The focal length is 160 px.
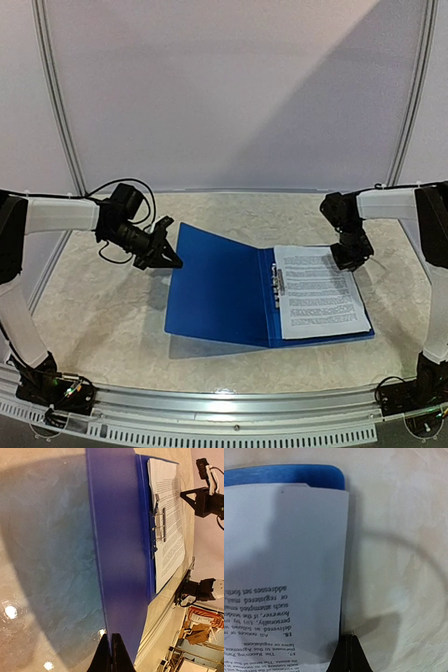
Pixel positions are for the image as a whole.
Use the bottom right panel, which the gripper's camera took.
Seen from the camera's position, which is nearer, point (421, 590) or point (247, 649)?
point (247, 649)

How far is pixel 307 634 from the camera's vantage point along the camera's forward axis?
0.248 feet

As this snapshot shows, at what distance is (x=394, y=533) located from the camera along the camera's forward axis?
0.079 m

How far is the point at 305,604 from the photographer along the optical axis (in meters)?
0.070

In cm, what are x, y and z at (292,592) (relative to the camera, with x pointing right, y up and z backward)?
(-1.9, -1.4, -6.6)

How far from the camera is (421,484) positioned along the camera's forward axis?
0.247 feet

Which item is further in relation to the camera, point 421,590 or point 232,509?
point 421,590

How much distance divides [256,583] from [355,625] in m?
0.062

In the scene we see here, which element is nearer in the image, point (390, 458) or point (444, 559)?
point (390, 458)

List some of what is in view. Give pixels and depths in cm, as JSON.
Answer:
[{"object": "paper", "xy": [271, 565], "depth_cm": 6.0}]

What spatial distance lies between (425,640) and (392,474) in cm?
14.9

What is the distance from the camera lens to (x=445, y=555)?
0.097 m

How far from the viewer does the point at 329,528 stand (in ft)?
0.206

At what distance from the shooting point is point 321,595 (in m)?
0.071

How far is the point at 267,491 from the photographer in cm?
5.1

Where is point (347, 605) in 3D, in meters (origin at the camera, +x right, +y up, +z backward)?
(0.006, -0.025, -0.084)

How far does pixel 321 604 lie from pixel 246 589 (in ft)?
0.115

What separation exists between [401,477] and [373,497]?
21 mm
